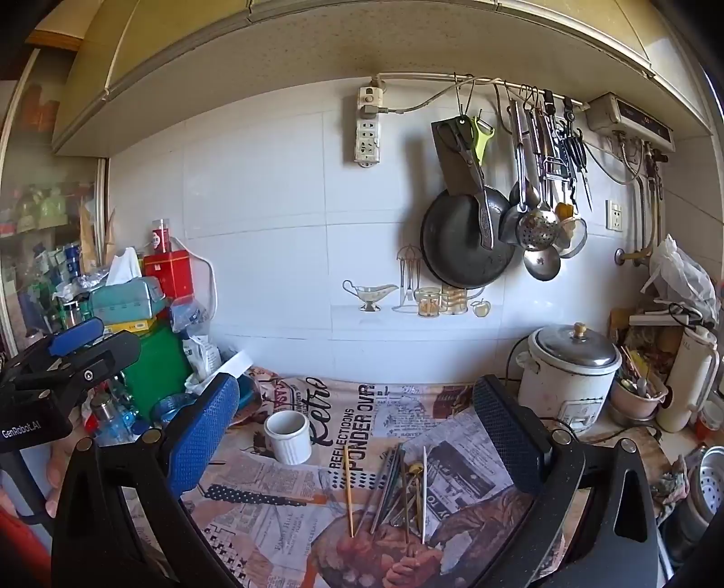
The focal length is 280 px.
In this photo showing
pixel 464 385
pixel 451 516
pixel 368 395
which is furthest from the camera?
pixel 368 395

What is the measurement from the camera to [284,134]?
0.60 meters

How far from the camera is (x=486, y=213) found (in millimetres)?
495

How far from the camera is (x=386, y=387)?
0.70 meters

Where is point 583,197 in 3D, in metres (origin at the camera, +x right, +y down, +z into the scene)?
(0.600, -0.264, 0.510)

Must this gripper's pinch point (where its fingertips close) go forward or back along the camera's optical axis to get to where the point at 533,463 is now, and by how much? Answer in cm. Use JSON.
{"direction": "back", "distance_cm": 6.9}

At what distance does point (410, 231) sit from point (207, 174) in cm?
57.9

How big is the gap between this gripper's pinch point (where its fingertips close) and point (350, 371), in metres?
0.64

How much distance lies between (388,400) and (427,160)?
62.6 cm

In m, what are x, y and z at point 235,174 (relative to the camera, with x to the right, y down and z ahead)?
(-0.317, -0.332, 0.647)

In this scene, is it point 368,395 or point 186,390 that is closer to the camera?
point 186,390

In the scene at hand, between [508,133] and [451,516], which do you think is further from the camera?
[508,133]

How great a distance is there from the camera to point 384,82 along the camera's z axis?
52.0cm

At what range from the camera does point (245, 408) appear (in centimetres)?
65.7

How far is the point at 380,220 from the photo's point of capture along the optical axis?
0.63 metres

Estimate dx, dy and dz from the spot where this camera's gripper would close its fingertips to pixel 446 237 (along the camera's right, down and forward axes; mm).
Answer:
(192, -165, 420)

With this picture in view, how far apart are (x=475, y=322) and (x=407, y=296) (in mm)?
192

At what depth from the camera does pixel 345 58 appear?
0.44 meters

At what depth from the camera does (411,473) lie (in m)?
0.47

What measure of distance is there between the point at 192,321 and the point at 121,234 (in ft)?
1.81

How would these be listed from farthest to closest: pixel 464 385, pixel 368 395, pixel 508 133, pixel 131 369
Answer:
pixel 368 395
pixel 464 385
pixel 508 133
pixel 131 369

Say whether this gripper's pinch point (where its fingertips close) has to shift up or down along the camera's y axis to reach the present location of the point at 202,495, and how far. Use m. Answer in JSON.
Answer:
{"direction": "down", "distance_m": 0.353}

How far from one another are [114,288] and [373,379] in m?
0.76

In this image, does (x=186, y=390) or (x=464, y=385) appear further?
(x=464, y=385)

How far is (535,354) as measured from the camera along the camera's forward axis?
0.52 metres

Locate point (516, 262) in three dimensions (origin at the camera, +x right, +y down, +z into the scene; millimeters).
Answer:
(407, -91, 612)

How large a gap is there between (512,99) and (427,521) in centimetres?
86.0
